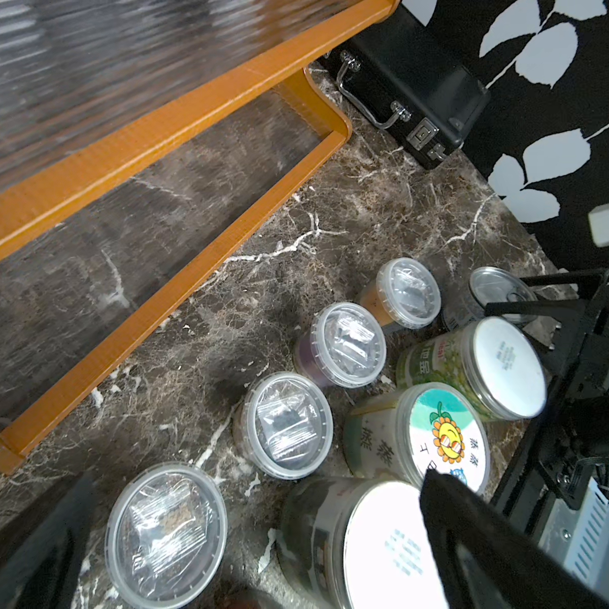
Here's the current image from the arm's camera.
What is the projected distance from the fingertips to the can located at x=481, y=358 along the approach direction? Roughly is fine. Roughly 0.18 metres
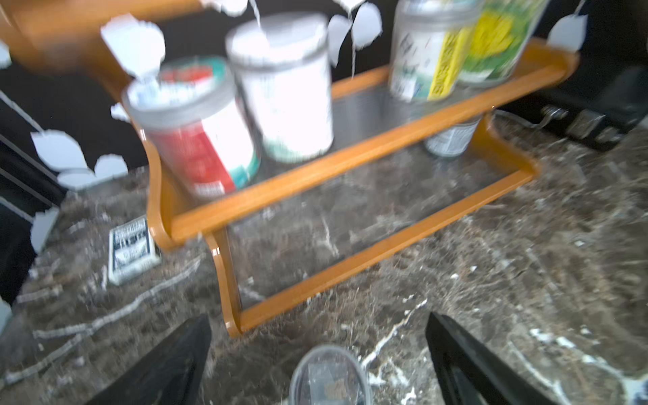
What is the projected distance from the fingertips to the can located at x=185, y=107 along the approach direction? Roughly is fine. Roughly 0.11 metres
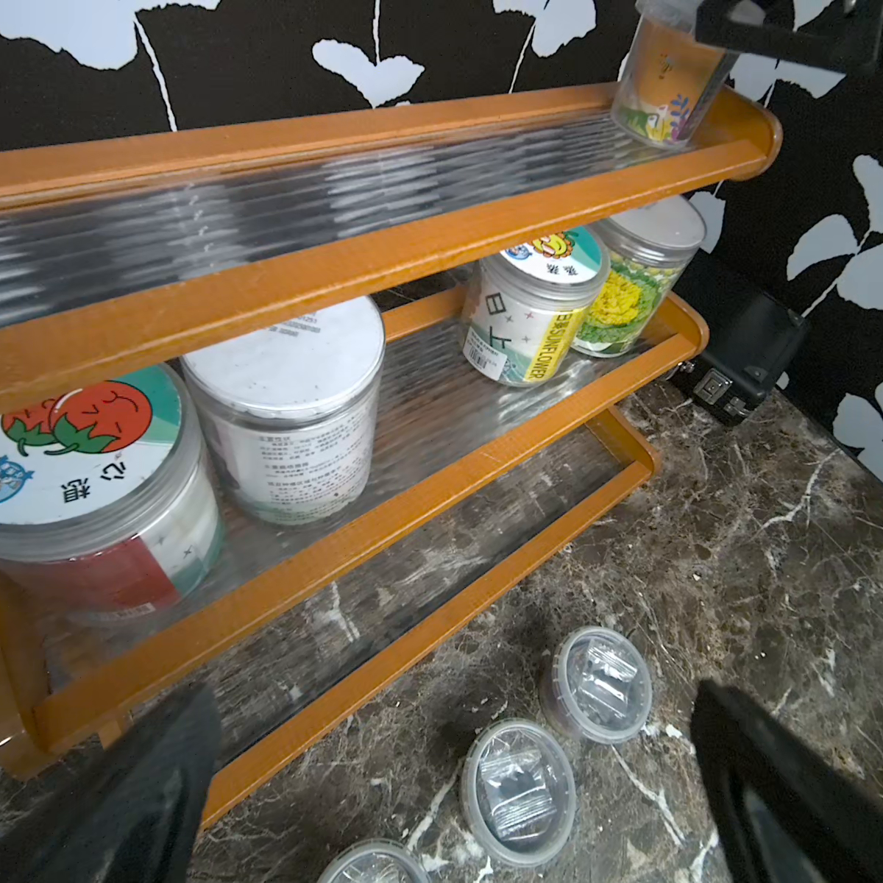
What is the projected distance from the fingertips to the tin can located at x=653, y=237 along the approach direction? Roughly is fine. Roughly 0.27 metres
